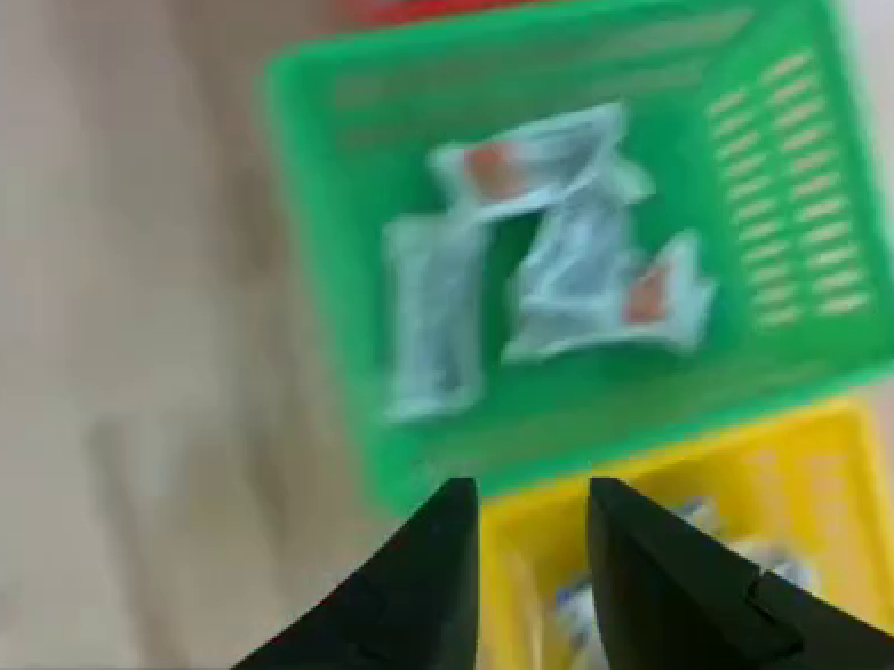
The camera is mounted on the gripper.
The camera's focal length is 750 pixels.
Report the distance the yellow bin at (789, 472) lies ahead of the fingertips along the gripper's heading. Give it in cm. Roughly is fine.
Around 11 centimeters.

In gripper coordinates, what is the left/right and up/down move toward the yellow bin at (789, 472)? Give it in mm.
85 millimeters to the right / 47 millimeters down.

